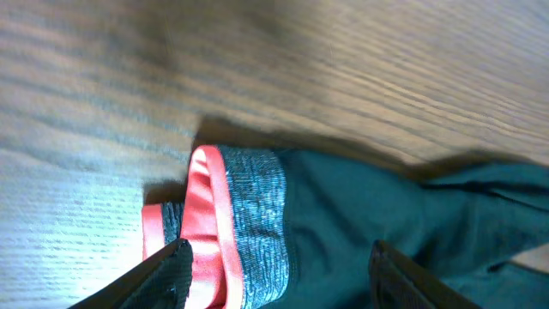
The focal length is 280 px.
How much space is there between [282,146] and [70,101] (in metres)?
0.124

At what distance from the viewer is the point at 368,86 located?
0.697 ft

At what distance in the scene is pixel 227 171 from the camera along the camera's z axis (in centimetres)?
15.0

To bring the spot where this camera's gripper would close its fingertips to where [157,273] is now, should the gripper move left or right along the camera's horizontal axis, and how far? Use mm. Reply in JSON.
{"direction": "left", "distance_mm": 31}

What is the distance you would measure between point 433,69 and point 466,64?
4.2 centimetres

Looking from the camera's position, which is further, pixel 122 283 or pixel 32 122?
pixel 32 122

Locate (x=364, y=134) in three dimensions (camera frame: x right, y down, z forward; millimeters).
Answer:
(69, -16, 220)

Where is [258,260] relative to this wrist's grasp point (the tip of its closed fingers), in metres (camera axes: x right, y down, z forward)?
(-0.009, 0.024, 0.057)

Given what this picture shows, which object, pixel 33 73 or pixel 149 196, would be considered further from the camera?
pixel 149 196

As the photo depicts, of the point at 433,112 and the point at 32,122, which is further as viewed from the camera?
the point at 433,112

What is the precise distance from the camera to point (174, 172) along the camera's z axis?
6.67 inches

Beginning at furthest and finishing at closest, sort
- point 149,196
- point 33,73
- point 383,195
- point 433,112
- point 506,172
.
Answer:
point 506,172
point 433,112
point 383,195
point 149,196
point 33,73

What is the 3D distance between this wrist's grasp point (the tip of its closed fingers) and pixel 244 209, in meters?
0.058

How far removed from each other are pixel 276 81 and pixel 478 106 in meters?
0.212

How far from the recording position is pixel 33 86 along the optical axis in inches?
5.34

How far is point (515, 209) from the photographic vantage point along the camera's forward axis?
0.288 metres

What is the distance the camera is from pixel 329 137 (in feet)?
0.682

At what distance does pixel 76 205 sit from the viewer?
0.153m

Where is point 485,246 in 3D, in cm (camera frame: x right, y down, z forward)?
(20.4, 8.9, 26.9)

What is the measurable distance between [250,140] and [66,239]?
119mm

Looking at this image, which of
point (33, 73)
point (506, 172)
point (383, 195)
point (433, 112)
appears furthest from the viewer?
point (506, 172)

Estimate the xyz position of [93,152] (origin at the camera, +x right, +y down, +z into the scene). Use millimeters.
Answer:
(-100, -2, 151)

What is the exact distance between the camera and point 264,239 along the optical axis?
0.513 ft

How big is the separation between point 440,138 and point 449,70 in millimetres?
60

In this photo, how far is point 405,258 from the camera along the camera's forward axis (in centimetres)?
7.7

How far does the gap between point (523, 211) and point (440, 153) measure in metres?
0.130

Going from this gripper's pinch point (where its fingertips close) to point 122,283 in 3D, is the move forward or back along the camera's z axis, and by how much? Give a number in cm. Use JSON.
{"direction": "back", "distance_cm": 3.0}
